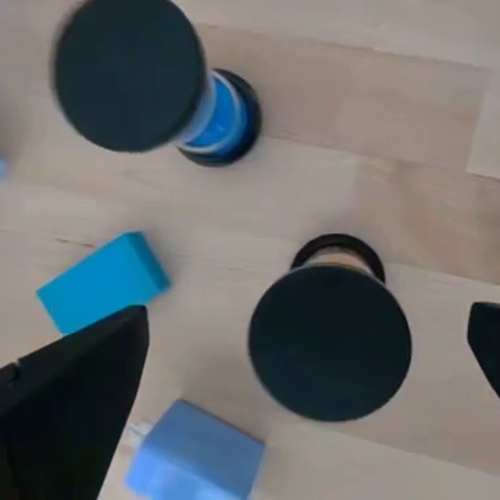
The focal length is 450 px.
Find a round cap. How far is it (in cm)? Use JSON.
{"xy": [129, 64], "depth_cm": 12.7}
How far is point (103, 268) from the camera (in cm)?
22.7
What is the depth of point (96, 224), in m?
0.242
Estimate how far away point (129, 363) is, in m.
0.097
